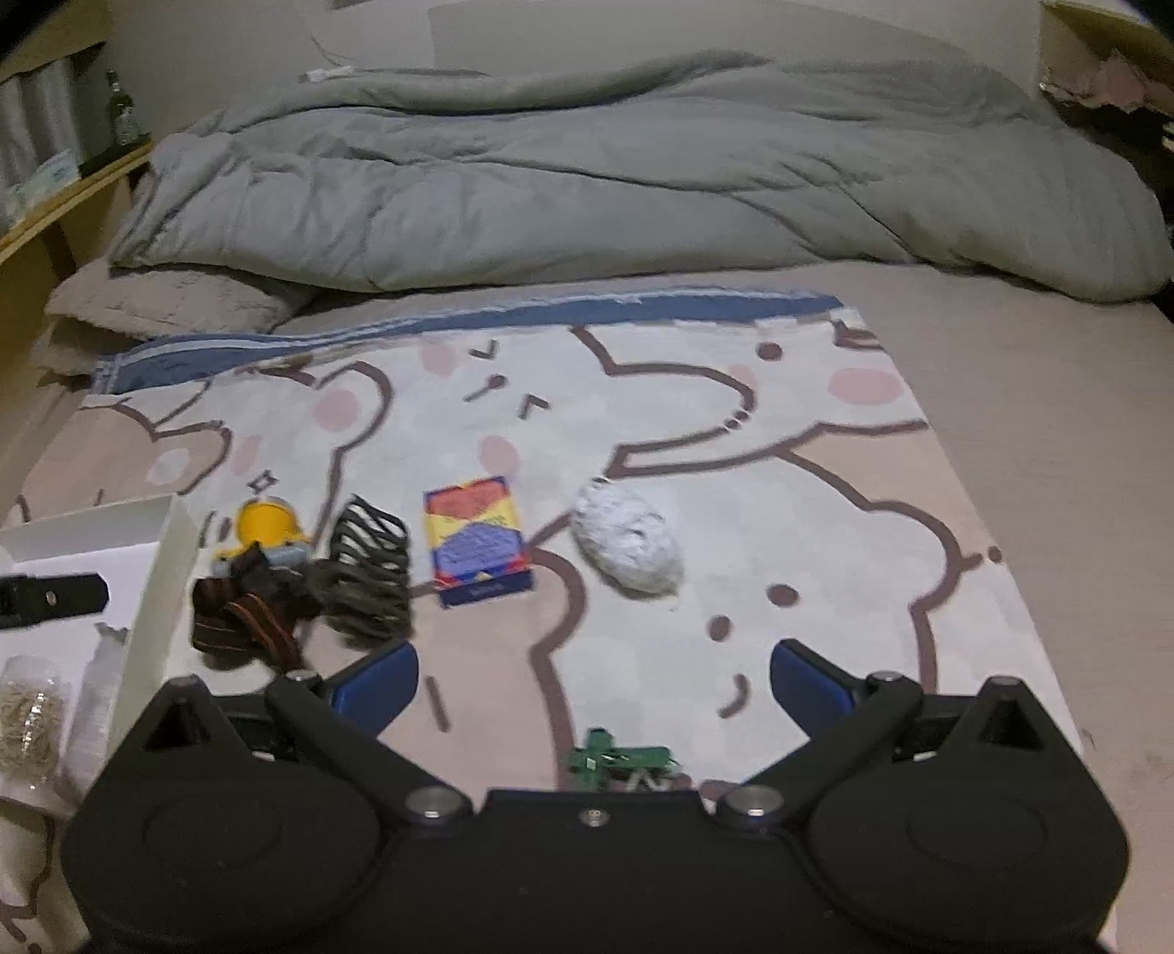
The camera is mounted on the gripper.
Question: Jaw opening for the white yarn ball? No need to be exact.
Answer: ~5 centimetres

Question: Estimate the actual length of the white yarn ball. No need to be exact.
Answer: ~8 centimetres

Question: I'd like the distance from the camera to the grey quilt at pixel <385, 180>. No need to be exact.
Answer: ~59 centimetres

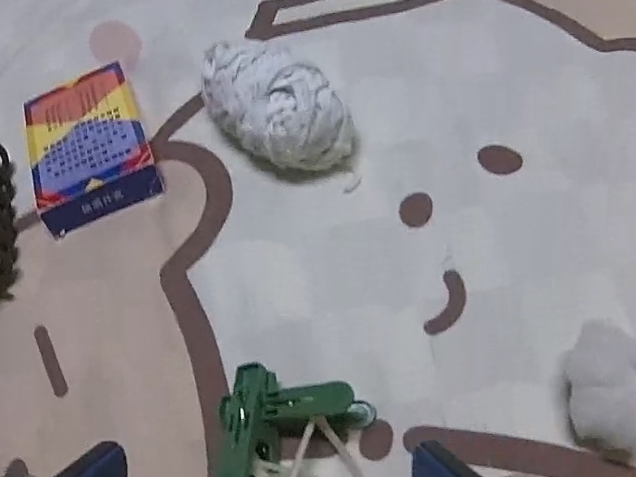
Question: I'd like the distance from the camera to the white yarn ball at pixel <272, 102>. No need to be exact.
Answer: ~24 centimetres

